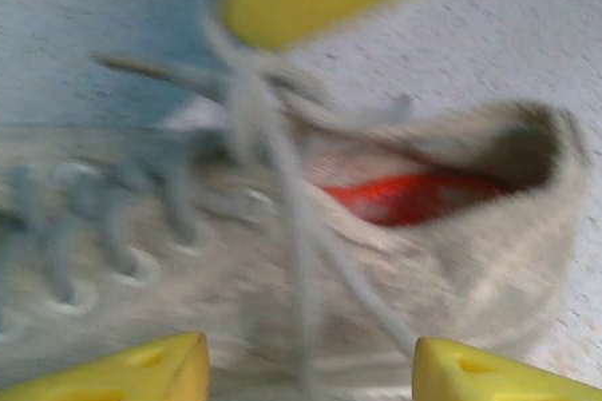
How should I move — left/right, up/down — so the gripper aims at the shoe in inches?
left by 2.8 inches / up by 0.2 inches
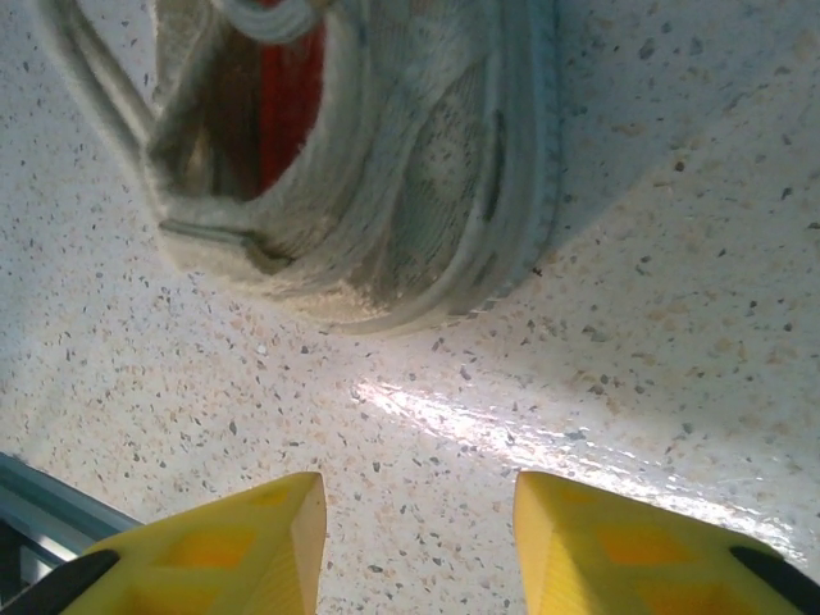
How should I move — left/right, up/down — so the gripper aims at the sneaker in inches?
left by 0.4 inches / up by 2.4 inches
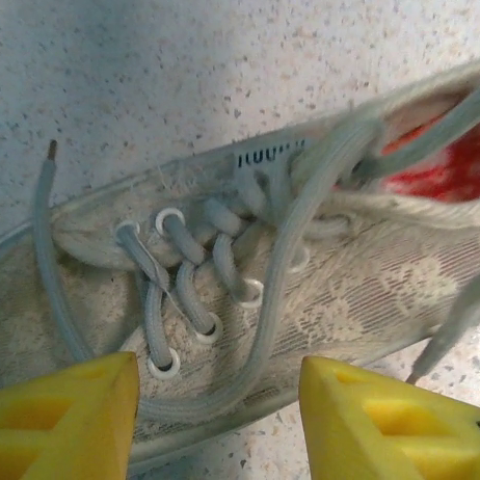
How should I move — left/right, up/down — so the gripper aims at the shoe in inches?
right by 1.1 inches / up by 1.0 inches
